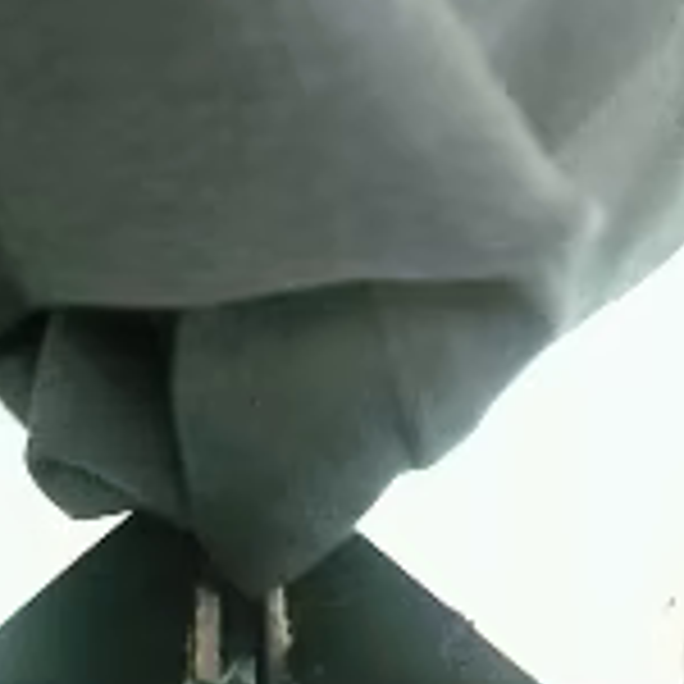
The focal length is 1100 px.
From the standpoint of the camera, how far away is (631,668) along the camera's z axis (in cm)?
49.5

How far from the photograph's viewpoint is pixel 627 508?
44.4 cm

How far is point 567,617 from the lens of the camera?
42.4 cm

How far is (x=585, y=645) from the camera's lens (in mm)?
445

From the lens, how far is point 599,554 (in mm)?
433

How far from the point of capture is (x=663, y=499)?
1.550ft

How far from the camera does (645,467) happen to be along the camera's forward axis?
0.448m

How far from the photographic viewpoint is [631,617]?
479mm
